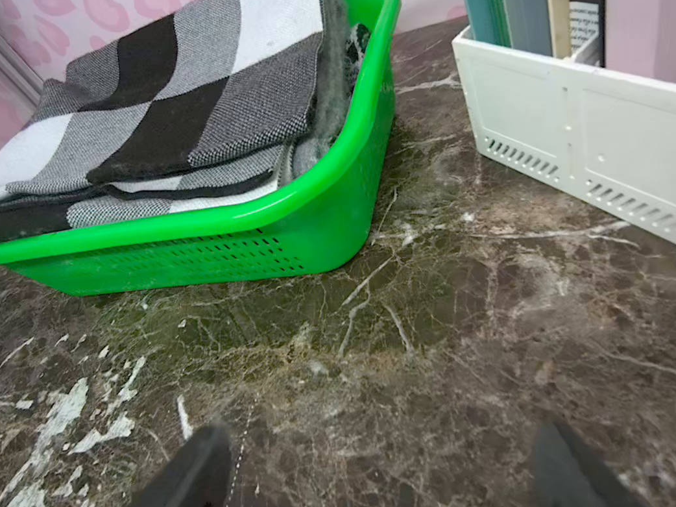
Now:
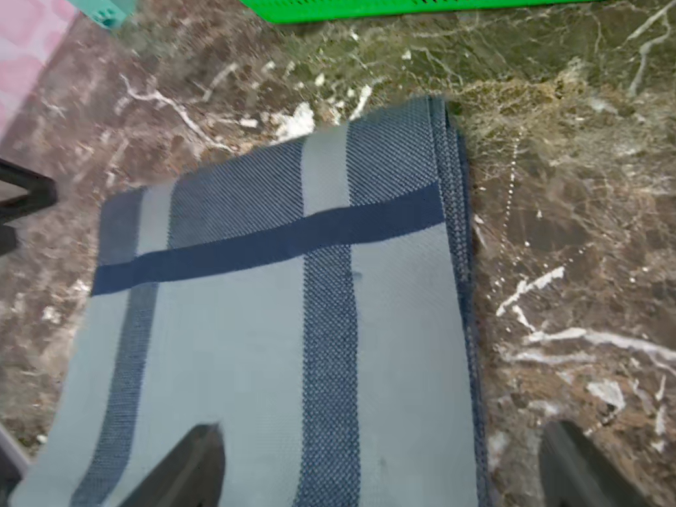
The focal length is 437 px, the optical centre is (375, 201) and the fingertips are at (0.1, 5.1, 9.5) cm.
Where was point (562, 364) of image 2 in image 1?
out of view
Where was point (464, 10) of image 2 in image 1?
[232, 281]
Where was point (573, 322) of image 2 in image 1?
out of view
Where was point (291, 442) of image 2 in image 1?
out of view
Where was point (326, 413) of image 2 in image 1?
out of view
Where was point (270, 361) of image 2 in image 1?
out of view
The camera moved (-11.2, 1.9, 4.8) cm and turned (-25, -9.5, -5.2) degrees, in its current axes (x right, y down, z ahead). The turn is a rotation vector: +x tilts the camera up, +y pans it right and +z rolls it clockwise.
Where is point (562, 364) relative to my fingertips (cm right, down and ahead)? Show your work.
Same point in image 1: out of view, so can't triangulate
Estimated depth ≈ 19.5 cm
Right of the camera ≈ 8.4 cm
Down from the camera ≈ 6.8 cm
Offset = (right, down, depth) - fingertips = (8.4, 6.8, 19.5) - (0.1, 5.1, 9.5) = (8.3, 1.7, 10.0) cm
If I closed now, would that point be between the fingertips? no
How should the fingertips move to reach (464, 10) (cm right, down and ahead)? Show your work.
Same point in image 1: (232, 281)
Lens distortion: small
Corrected for the turn = (232, 281) rotated by (25, 9.5, 5.2) degrees = (310, 77)
Parallax in x = 310 - 464 = -154 px
Pixels from centre = 310 - 375 = -65 px
Depth = (focal length · move right - pixels from centre · move ahead) / parallax = (437 · (-11.2) - (-65) · 4.8) / (-154) = (-4894.4 - (-312)) / (-154) = -4582.4 / (-154) = 29.8 cm
Right of the camera ≈ 6.1 cm
Down from the camera ≈ -12.2 cm
Offset = (right, down, depth) - fingertips = (6.1, -12.2, 29.8) - (0.1, 5.1, 9.5) = (6.0, -17.3, 20.3) cm
If I closed now, would that point be between the fingertips? no
